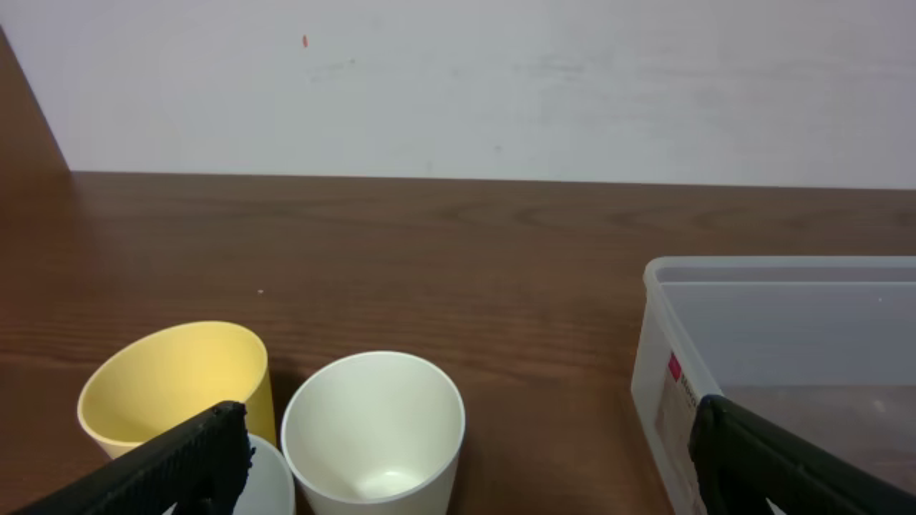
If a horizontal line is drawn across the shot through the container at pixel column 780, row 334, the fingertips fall below it.
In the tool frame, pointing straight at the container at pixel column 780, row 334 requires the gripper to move down.
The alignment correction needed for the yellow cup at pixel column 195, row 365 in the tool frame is 5.6 in left and 3.5 in down.
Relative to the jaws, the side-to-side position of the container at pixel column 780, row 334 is 8.1 in right.
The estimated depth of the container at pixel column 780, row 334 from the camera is 11.7 in.
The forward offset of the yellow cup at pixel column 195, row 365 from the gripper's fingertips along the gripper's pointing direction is 4.9 in.
